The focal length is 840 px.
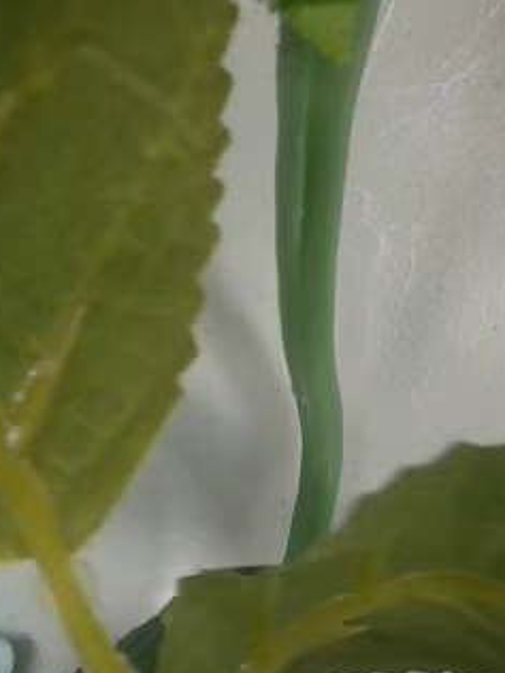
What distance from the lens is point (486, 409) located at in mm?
92

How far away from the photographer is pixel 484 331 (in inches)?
3.49

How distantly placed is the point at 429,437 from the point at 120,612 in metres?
0.043

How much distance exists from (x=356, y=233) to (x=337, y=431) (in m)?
0.023

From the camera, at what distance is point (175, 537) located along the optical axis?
0.102 m

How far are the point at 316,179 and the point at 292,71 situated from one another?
0.037 ft

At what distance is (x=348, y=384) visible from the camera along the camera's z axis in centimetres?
9.3

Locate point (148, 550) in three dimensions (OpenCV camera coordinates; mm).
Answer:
(-12, 25, 103)

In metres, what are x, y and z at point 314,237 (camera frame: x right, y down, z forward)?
(0.007, -0.010, 0.087)

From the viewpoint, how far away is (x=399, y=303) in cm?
8.9

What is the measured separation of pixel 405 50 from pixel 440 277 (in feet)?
0.078

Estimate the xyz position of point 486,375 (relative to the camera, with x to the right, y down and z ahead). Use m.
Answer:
(0.026, 0.004, 0.090)

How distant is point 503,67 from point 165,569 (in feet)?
0.226

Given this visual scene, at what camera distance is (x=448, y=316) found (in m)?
0.089

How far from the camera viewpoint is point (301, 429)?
9.5 cm

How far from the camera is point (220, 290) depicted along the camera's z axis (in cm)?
9.1

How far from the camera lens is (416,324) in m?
0.089
